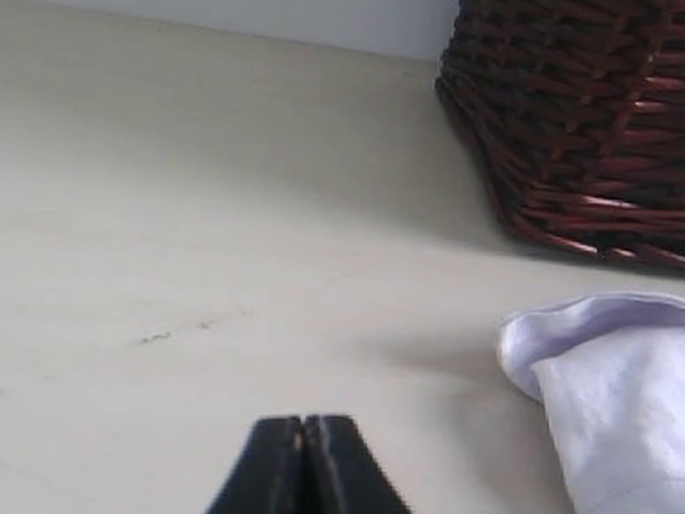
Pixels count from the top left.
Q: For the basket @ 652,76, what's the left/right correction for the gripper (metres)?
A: right by 0.172
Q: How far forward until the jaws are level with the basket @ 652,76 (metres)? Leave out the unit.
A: 0.325
